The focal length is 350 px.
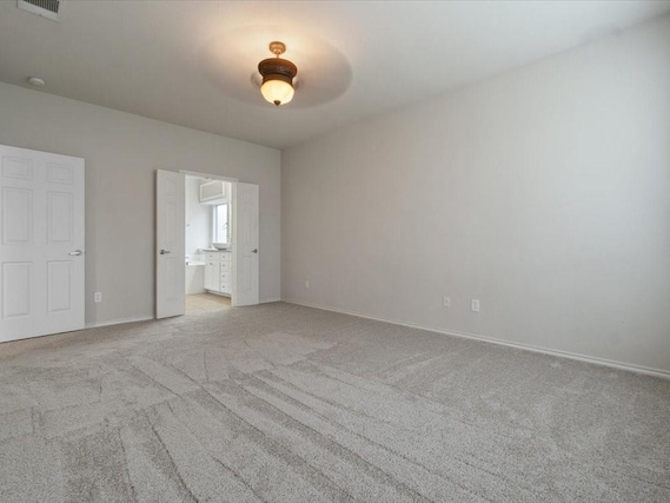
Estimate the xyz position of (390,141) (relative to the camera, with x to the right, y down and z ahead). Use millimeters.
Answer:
(721, -1421, 4584)

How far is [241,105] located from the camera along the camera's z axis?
4.32m

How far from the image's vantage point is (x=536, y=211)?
3353 millimetres

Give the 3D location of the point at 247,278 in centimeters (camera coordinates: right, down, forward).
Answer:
(-146, 45, 593)

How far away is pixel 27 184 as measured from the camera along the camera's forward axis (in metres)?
3.79

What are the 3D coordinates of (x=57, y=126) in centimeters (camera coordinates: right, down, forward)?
(-321, -144, 410)

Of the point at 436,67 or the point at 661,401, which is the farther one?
the point at 436,67

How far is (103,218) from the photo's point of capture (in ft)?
14.5

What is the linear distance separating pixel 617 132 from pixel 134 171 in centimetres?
529

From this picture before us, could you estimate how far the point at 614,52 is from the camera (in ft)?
9.55

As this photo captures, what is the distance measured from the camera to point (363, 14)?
266 cm

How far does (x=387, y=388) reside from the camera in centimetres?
250

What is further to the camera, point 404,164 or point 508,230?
point 404,164

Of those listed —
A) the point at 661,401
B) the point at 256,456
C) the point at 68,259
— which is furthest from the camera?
the point at 68,259

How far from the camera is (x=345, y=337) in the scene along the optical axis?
389 cm

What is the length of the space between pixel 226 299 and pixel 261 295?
891 mm

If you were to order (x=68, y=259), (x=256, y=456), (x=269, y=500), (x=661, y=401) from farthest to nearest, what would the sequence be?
(x=68, y=259) → (x=661, y=401) → (x=256, y=456) → (x=269, y=500)

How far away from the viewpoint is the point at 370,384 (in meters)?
2.56

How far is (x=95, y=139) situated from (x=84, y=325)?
227cm

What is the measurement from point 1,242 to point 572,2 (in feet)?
18.0

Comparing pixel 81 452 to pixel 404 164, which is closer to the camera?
pixel 81 452

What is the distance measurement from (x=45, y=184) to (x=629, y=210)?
18.6 ft

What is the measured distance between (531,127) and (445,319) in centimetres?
217
